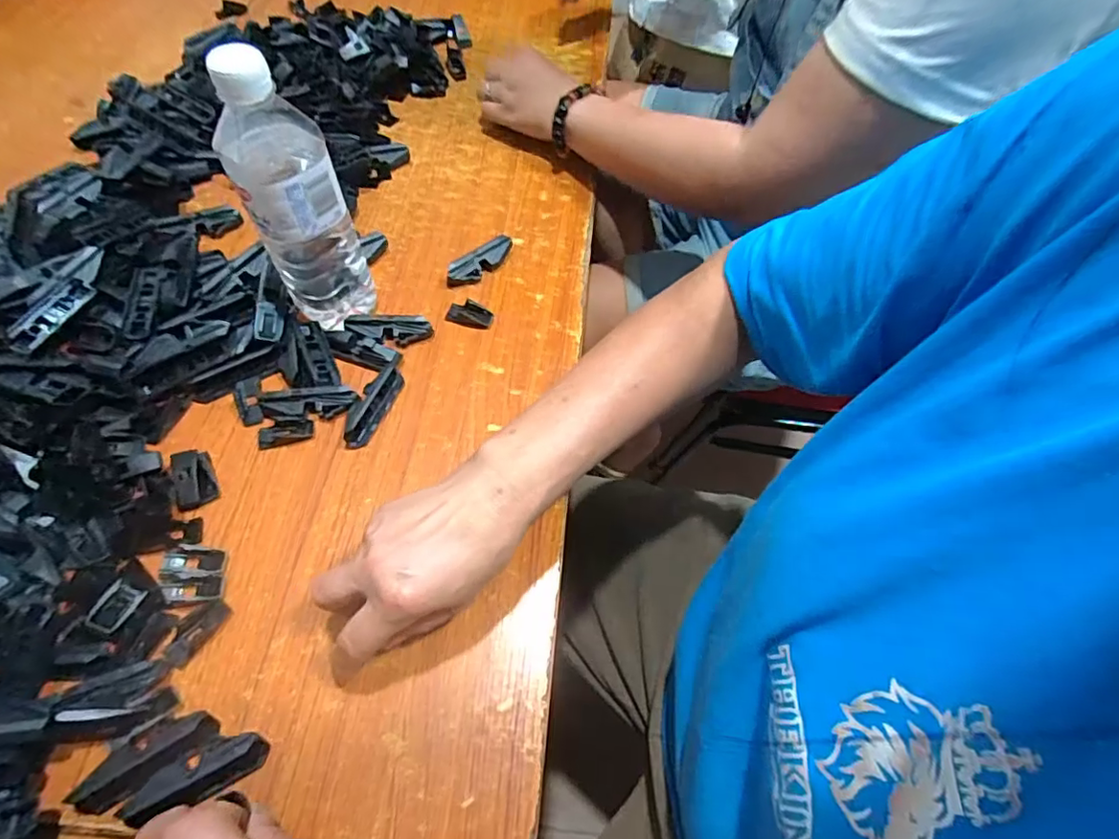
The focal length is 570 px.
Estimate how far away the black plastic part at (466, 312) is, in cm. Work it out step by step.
Edges: (449, 307), (493, 321)
True span ≈ 4.0 cm
Span in the image = √((493 − 449)² + (321 − 307)²) = 46 px
Distance = focal length × true span ÷ span in the image = 570 × 4.0 ÷ 46 = 49.6 cm
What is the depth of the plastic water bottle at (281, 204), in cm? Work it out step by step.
Edges: (217, 45), (357, 315)
True span ≈ 22.4 cm
Span in the image = √((357 − 217)² + (315 − 45)²) = 304 px
Distance = focal length × true span ÷ span in the image = 570 × 22.4 ÷ 304 = 42.0 cm
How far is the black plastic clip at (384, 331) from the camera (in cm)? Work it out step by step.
Edges: (345, 327), (434, 330)
True span ≈ 7.6 cm
Span in the image = √((434 − 345)² + (330 − 327)²) = 89 px
Distance = focal length × true span ÷ span in the image = 570 × 7.6 ÷ 89 = 48.7 cm
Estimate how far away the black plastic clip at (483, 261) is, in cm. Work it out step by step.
Edges: (447, 281), (512, 244)
True span ≈ 7.0 cm
Span in the image = √((512 − 447)² + (281 − 244)²) = 75 px
Distance = focal length × true span ÷ span in the image = 570 × 7.0 ÷ 75 = 53.2 cm
